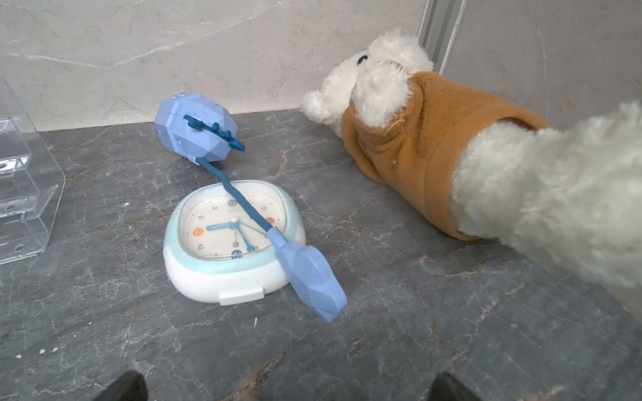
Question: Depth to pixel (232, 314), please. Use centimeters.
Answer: About 19.4 cm.

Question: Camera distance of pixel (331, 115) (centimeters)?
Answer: About 30.4 cm.

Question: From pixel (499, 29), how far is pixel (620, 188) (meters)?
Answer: About 0.323 m.

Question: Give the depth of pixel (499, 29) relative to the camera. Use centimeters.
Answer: About 37.2 cm.

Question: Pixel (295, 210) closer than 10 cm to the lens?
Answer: Nope.

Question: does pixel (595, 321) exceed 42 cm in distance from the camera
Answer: Nope.

